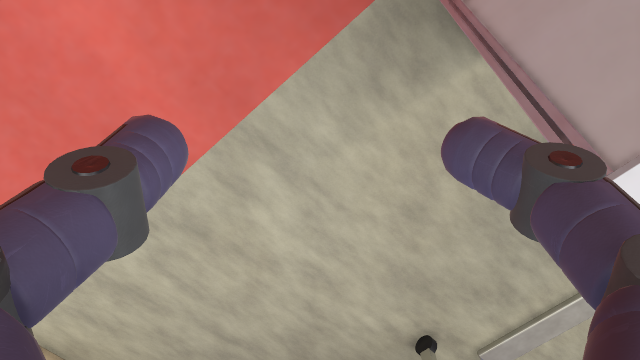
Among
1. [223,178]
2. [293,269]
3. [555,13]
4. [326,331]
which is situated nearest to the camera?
[555,13]

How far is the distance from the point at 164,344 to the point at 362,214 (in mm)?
926

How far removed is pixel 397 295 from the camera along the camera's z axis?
2.000 metres

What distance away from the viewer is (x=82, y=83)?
154.7cm

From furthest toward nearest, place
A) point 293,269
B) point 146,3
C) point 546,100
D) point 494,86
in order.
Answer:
1. point 293,269
2. point 494,86
3. point 146,3
4. point 546,100

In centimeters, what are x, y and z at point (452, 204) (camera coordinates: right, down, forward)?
(42.2, 7.8, 179.4)

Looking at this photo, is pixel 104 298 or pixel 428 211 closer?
pixel 428 211

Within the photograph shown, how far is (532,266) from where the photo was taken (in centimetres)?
194.2

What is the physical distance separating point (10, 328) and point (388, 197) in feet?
5.633

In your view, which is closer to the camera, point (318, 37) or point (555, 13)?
point (555, 13)

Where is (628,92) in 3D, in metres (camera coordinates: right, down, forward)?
(0.318, -0.090, 0.581)

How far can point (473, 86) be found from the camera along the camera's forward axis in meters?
1.579

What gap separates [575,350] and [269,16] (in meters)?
1.714

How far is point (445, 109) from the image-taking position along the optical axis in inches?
63.57

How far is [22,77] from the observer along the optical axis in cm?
153.4

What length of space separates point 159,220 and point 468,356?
1.279 metres

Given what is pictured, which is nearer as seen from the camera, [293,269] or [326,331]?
[293,269]

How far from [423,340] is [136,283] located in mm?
1057

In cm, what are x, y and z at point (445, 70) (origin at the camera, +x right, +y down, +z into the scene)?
(34.6, -30.2, 155.1)

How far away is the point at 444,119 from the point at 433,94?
0.088 meters

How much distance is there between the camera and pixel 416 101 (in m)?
1.599

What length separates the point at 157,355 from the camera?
7.008ft

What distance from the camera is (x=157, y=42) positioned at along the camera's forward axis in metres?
1.491
